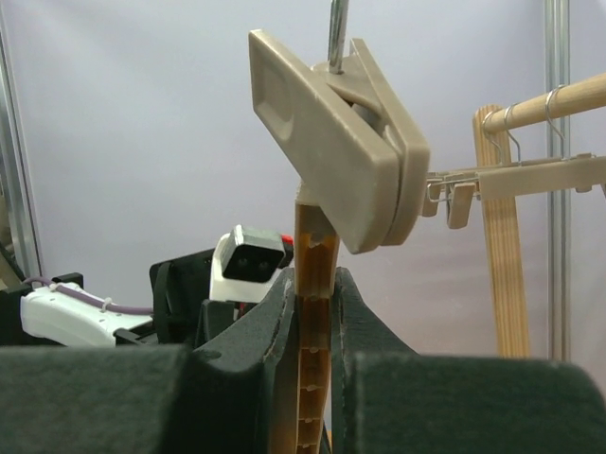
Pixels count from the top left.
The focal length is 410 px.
| estimated depth of the surface at column 392, row 405 | 1.2 inches. |
| closer: the surface at column 243, row 148 or the surface at column 358, row 165 | The surface at column 358, row 165. |
| the surface at column 464, row 204 depth | 15.8 inches. |
| farther one between the surface at column 377, row 342 and the surface at column 561, row 141 | The surface at column 561, row 141. |
| the surface at column 480, row 295 camera depth | 32.4 inches. |
